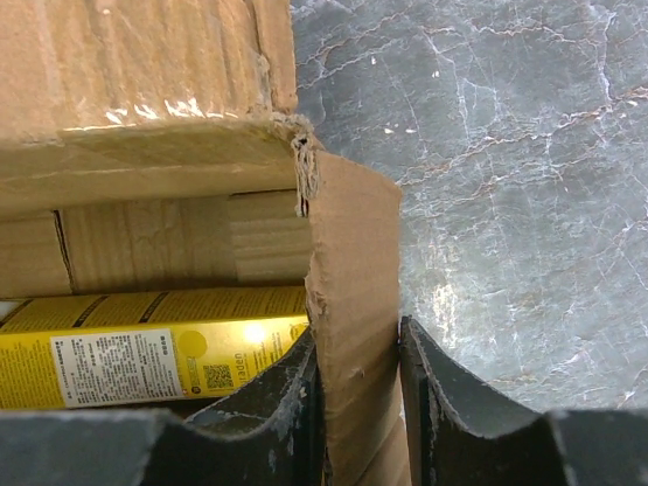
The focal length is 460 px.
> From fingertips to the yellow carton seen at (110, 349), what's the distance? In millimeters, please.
121
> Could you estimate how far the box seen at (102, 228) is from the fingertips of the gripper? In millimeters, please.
158
